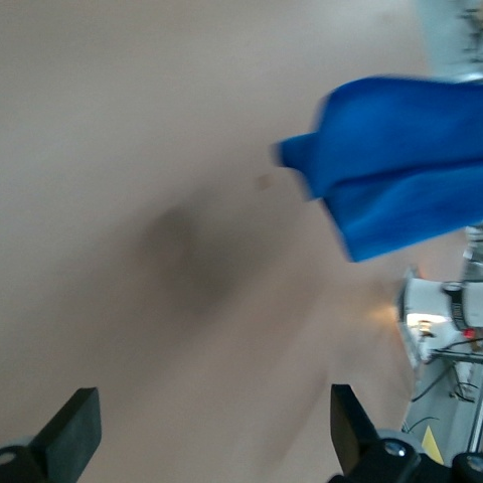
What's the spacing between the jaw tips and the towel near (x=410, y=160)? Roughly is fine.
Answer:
0.26 m.
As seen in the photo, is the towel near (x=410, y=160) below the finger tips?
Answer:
No.
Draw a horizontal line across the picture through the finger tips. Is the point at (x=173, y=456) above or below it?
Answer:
Below.
